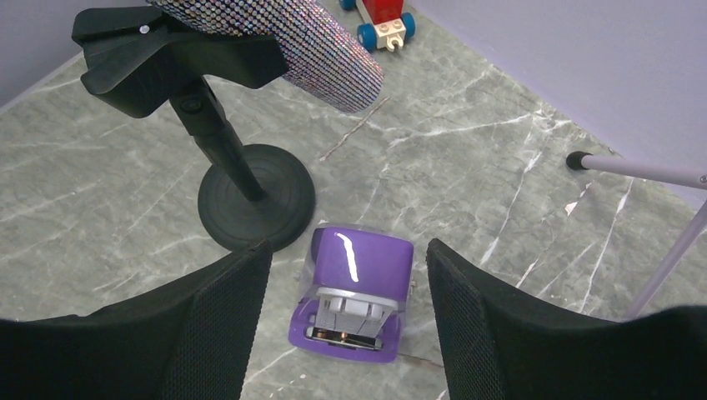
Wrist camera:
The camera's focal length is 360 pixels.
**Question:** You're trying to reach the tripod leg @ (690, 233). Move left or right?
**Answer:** Right

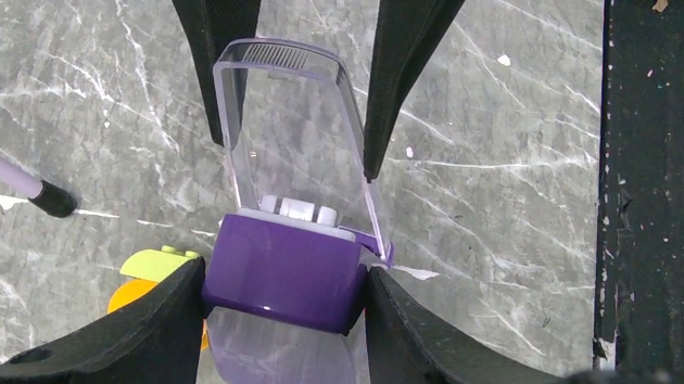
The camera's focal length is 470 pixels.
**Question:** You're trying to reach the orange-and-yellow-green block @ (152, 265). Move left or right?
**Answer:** Left

